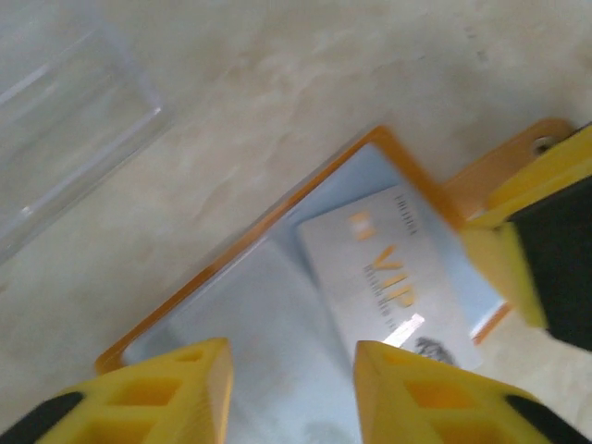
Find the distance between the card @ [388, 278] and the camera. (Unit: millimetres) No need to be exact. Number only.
162
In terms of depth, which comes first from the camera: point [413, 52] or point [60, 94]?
point [60, 94]
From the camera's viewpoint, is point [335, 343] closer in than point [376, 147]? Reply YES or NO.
YES.
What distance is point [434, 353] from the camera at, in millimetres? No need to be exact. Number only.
157
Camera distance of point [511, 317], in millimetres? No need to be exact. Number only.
168
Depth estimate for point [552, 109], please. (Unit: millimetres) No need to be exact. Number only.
186
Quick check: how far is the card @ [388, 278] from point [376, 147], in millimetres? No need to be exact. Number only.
61
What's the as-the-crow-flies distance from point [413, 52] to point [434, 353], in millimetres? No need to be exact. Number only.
144
